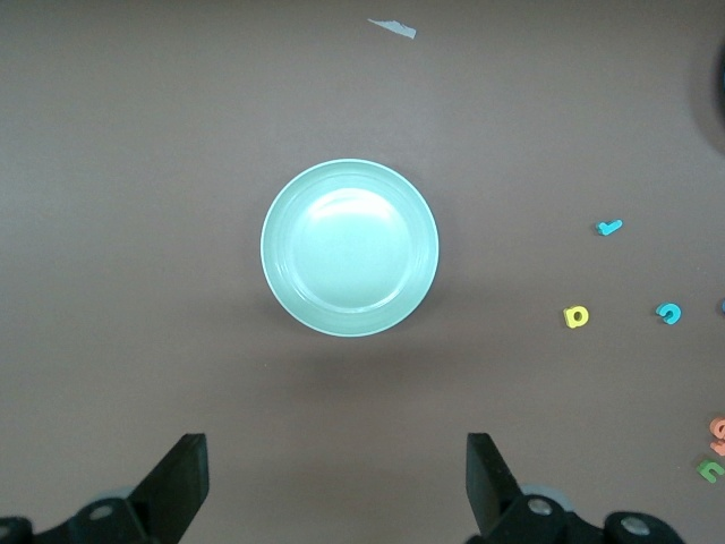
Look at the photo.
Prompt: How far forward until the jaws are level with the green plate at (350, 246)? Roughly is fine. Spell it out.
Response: Three hundred forty-nine millimetres.

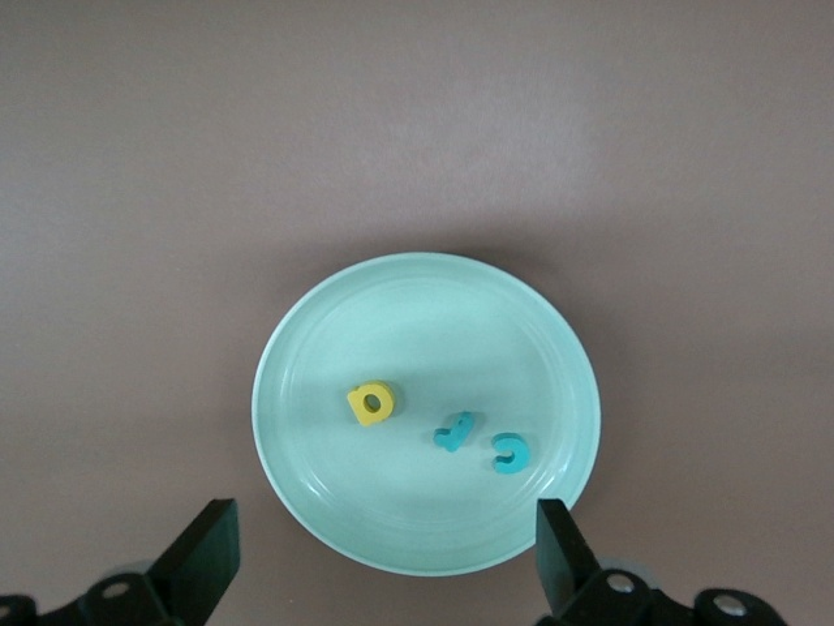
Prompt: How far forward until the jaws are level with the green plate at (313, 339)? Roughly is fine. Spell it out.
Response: One hundred thirty-two millimetres.

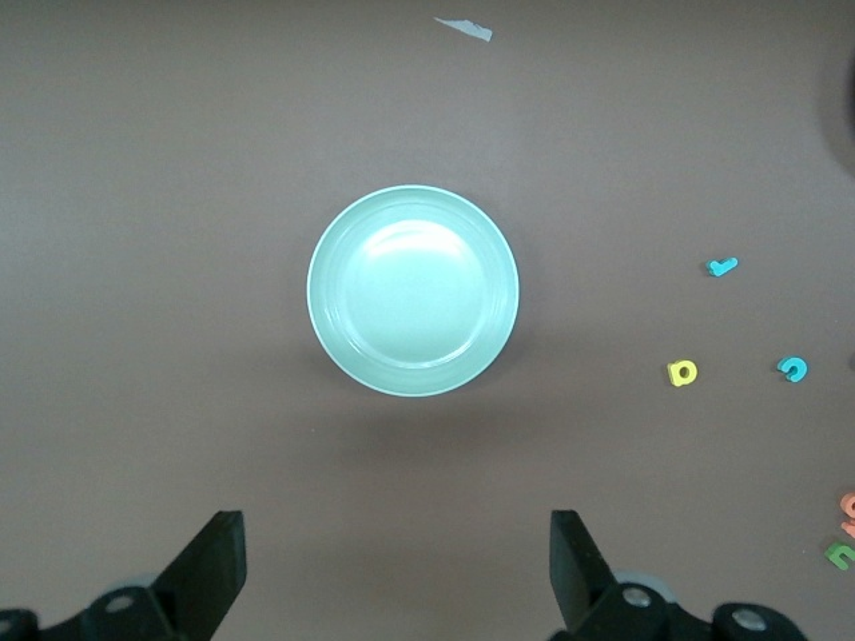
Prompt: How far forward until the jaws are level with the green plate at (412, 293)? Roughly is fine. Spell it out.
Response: Three hundred forty-four millimetres.

